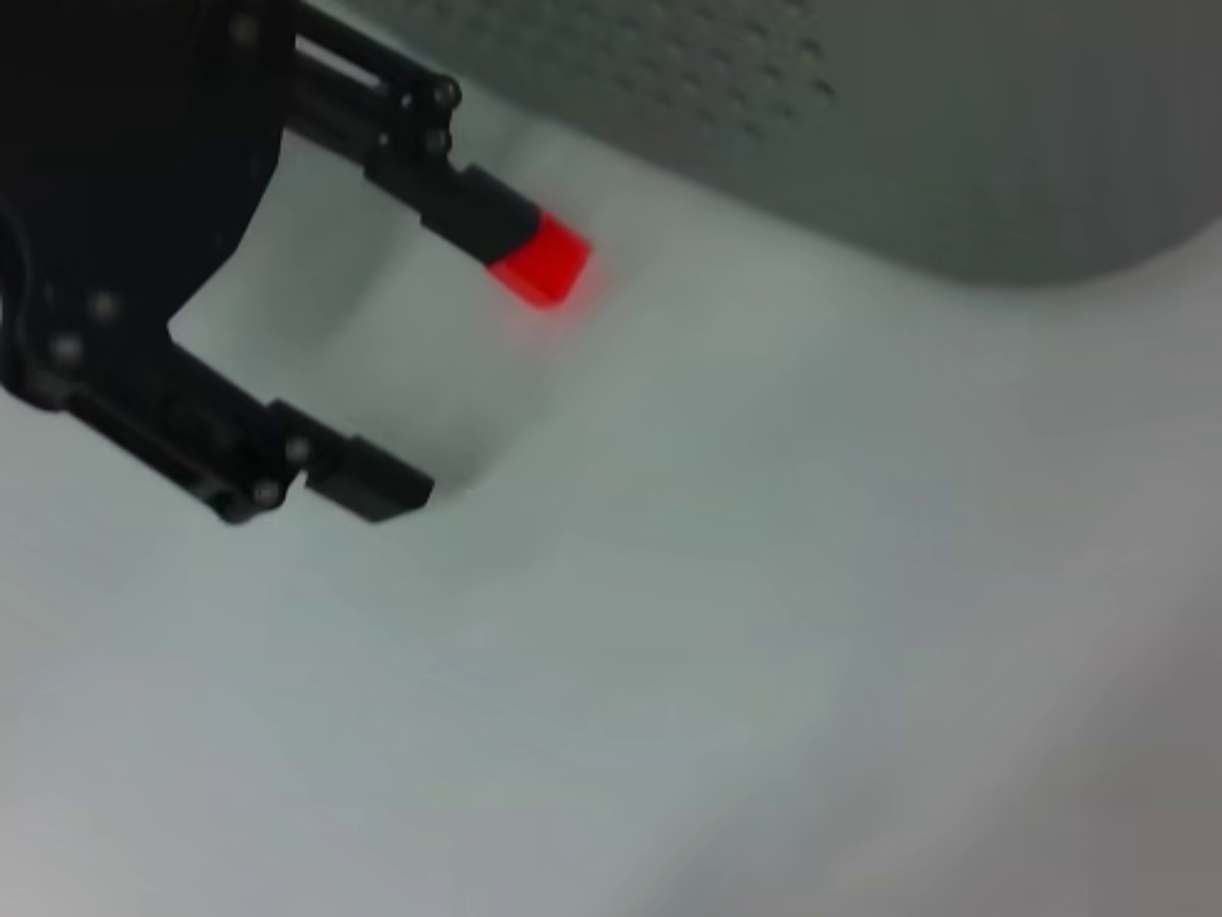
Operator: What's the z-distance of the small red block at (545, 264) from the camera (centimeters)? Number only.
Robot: 31.4
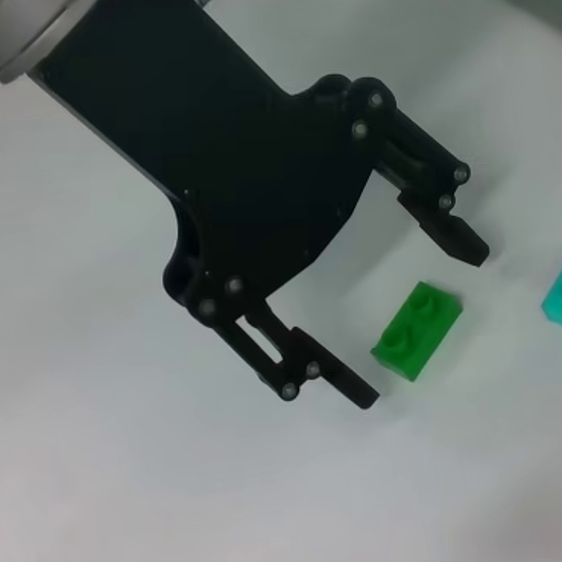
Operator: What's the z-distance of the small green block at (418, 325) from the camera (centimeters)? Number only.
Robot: 31.1
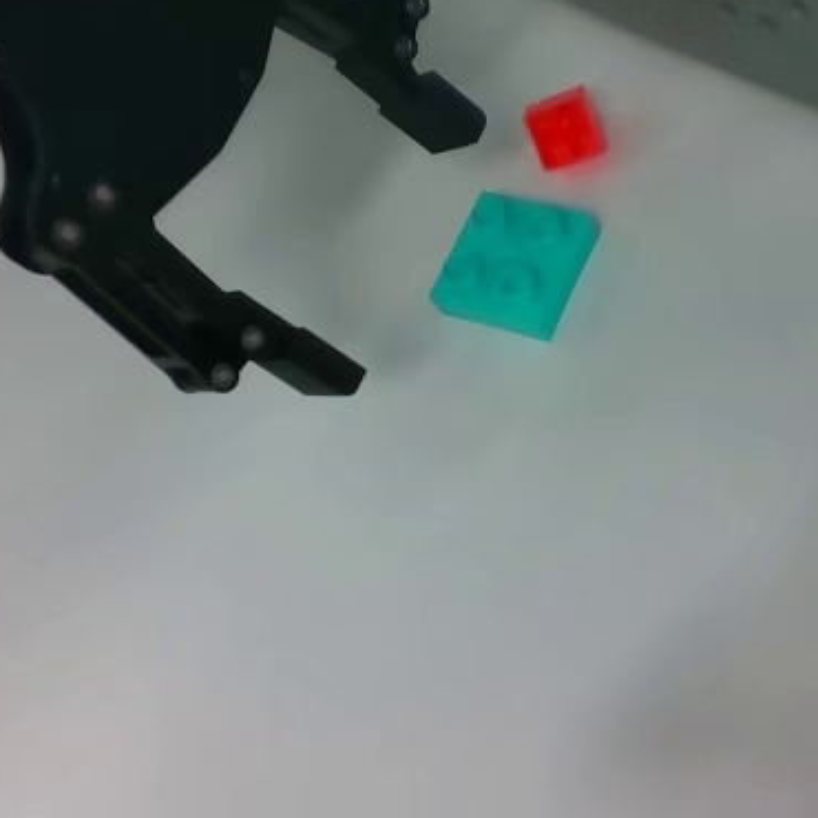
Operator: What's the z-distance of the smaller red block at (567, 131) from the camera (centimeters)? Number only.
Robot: 32.8
